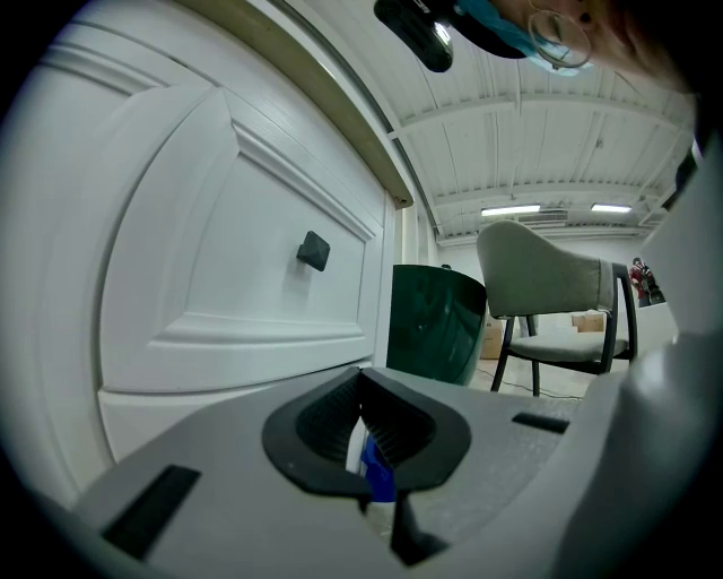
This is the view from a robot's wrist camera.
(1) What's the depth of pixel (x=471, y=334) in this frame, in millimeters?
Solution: 626 mm
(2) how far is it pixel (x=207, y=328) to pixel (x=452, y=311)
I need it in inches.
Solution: 26.8 in
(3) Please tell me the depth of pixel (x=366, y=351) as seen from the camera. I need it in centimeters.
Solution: 24.6 cm
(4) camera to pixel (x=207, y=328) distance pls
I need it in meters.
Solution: 0.085 m
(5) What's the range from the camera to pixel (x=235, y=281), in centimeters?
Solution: 10.7 cm
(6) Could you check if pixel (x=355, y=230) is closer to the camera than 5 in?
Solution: No
